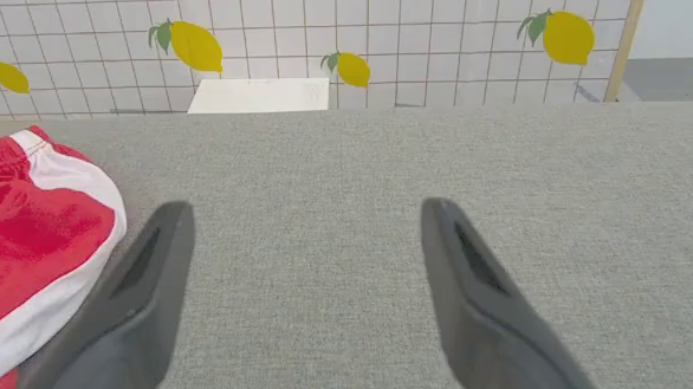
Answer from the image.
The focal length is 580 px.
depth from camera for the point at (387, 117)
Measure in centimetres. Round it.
approximately 43 cm

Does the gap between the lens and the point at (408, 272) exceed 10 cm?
yes

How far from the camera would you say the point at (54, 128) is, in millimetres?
approximately 440 mm

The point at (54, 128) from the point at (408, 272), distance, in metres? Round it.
approximately 0.32 m

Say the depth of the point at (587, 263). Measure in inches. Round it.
approximately 12 in

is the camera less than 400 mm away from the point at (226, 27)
no

